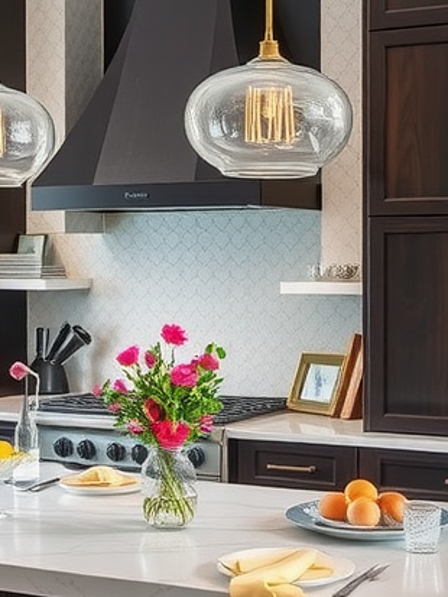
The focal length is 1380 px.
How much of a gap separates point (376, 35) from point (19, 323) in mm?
2055

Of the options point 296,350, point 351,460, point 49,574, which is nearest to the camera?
point 49,574

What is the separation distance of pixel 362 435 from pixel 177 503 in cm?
159

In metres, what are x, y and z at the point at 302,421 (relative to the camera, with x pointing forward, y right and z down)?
(4.85, 0.28, 0.43)

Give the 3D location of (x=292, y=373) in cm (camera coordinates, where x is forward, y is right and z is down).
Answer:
(532, 26, 29)

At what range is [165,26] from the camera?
17.0ft

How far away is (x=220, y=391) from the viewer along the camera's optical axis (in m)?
5.46

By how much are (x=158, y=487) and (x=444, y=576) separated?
72cm

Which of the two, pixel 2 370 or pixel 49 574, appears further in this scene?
pixel 2 370

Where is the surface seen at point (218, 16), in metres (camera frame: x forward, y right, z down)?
(5.07, -0.02, -1.03)

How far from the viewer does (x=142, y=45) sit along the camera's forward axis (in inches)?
205

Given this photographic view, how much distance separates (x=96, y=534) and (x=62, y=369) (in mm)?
2686

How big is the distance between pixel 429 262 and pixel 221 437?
0.90 metres

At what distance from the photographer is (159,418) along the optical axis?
294 centimetres

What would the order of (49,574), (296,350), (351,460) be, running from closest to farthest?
1. (49,574)
2. (351,460)
3. (296,350)

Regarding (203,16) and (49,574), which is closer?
(49,574)

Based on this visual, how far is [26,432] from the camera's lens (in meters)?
3.33

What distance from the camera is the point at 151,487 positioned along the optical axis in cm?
306

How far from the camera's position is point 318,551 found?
2.76 meters

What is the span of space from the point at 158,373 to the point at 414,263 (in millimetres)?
1785

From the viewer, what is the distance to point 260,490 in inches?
142

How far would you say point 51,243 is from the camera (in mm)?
5739

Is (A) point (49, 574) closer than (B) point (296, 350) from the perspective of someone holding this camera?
Yes
